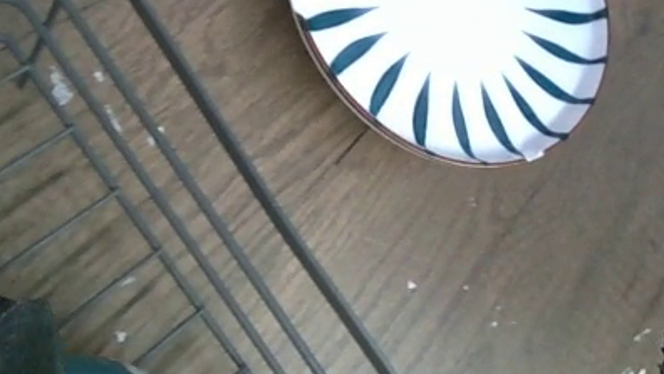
The striped plate @ <453, 24> lies ahead of the gripper tips, along the gripper axis, by 0.279 m.
To be in line with the striped plate @ <453, 24>, the fingertips should slide 0.053 m to the right.
